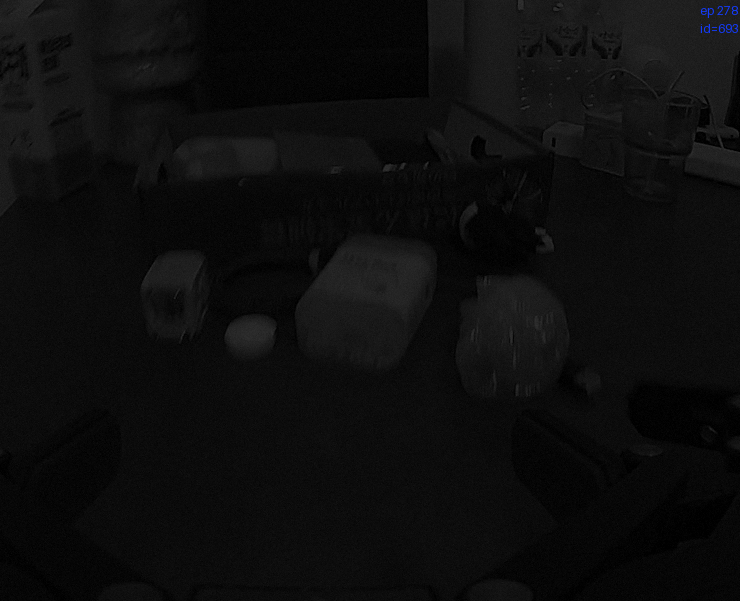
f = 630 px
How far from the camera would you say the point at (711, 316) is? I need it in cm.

41.2 cm.

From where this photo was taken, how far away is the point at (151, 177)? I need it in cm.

48.4 cm.

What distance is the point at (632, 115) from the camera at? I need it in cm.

58.9 cm.

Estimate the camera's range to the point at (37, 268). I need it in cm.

47.5 cm.

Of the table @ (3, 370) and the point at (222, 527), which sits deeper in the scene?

The table @ (3, 370).

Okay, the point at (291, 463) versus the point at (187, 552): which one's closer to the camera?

The point at (187, 552).

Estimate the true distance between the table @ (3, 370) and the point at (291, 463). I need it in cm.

20.4 cm.

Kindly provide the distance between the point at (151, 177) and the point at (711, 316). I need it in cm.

44.7 cm.

